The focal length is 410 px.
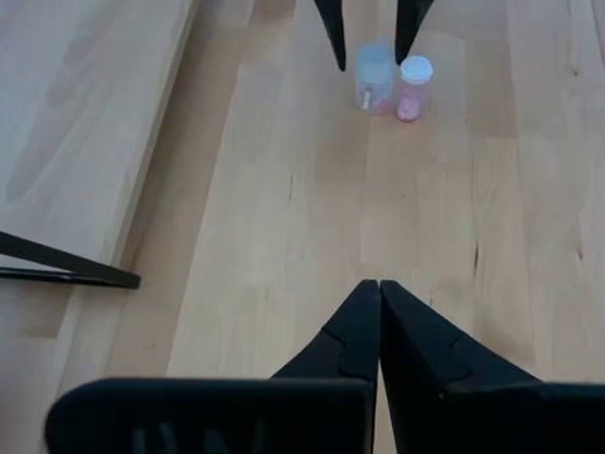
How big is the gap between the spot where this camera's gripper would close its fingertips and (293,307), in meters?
0.232

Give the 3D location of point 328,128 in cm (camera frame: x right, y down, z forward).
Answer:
(2.6, -9.6, 39.6)

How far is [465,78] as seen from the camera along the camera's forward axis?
404mm

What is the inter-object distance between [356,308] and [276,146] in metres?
0.324

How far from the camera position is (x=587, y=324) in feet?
0.991

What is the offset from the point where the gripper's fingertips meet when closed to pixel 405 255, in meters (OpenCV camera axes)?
(0.067, 0.004, 0.232)

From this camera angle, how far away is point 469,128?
0.381 m

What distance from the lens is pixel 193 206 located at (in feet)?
1.237

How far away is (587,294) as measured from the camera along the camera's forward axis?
311 mm

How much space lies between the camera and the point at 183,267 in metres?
0.356

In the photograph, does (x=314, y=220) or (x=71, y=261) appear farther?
(x=314, y=220)

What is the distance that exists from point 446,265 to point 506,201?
8.4 cm

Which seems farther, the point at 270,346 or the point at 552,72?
the point at 552,72

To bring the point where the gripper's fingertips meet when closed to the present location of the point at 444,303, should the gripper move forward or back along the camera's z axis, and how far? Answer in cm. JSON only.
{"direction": "forward", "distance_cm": 21.3}

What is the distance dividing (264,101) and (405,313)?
0.367 metres

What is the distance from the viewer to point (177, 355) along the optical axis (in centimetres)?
32.8

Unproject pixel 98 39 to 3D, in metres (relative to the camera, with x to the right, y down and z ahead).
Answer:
(-0.189, -0.175, 0.400)

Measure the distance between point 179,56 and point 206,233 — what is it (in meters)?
0.173

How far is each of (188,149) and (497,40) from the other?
1.120 feet

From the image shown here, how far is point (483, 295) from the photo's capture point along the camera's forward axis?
320 millimetres

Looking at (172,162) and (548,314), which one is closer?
(548,314)

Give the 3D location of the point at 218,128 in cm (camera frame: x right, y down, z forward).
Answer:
(-8.1, -9.6, 40.7)

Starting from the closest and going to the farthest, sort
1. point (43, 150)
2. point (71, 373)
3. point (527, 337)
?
point (527, 337) → point (71, 373) → point (43, 150)

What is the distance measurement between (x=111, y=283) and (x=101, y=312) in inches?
1.78

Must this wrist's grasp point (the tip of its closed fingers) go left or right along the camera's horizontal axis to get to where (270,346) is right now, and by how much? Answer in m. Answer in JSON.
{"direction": "left", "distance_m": 0.045}

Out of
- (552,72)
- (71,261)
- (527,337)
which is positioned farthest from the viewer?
(552,72)

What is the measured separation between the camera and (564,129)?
0.371 m
